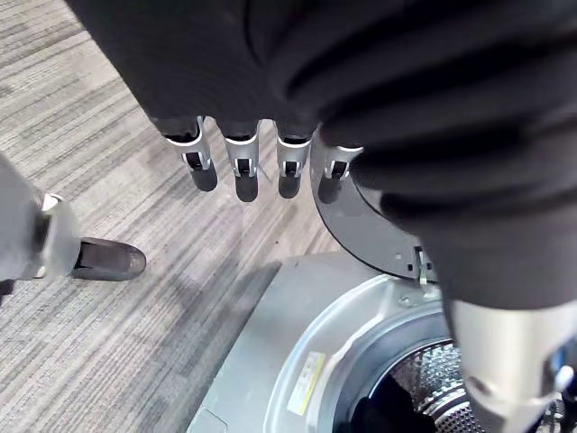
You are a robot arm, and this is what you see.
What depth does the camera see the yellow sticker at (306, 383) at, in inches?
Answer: ~14.6 in
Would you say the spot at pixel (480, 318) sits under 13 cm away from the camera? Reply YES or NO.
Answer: YES
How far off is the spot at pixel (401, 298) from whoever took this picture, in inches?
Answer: ~15.1 in
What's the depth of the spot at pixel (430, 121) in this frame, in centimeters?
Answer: ~5.4 cm
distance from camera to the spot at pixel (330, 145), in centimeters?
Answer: ~7.4 cm
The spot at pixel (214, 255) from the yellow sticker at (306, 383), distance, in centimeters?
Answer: ~32.6 cm
